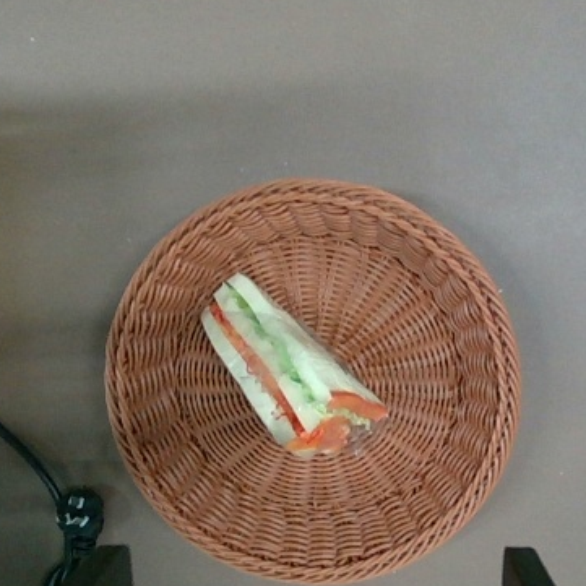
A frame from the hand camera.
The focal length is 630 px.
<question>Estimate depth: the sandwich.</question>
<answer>About 0.389 m</answer>
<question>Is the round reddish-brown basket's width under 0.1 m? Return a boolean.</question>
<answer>False</answer>
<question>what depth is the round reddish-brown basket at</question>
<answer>About 0.476 m</answer>
